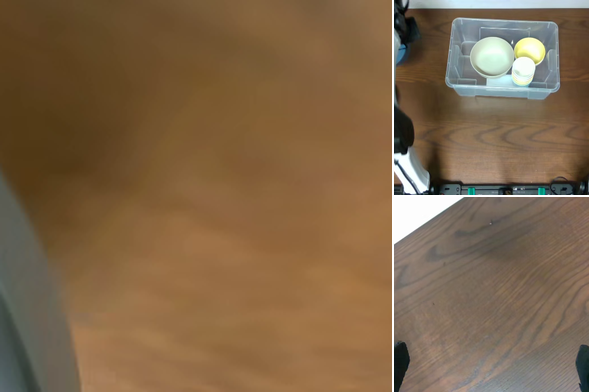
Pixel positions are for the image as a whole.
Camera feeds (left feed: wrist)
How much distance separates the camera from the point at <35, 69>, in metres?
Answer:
It's 0.321 m away.
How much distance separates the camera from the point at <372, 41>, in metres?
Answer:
It's 0.349 m away.
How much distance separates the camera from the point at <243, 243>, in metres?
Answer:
It's 0.326 m away.
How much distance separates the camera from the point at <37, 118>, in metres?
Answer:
It's 0.318 m away.
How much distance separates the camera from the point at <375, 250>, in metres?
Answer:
It's 0.335 m away.
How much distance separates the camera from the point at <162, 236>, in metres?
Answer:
It's 0.320 m away.
